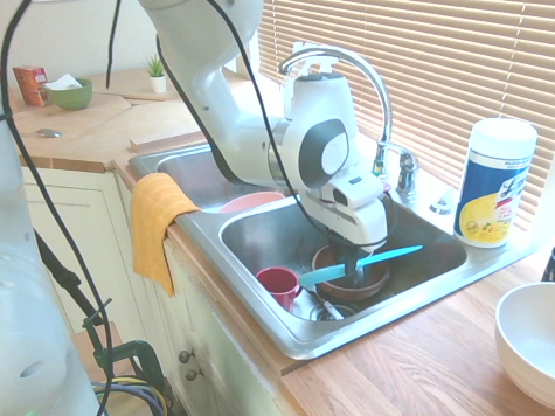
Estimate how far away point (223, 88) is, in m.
0.580
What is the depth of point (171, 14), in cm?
40.3
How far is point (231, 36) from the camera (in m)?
0.428
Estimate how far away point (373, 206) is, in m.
0.692
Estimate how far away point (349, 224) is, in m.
0.731
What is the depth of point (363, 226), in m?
0.687
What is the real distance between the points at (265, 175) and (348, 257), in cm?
24.7
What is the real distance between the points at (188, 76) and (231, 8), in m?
0.111
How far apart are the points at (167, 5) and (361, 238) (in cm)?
42.0
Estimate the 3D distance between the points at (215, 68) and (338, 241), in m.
0.403
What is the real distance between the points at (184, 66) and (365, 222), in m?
0.327
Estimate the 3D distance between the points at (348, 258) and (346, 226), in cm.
8.3
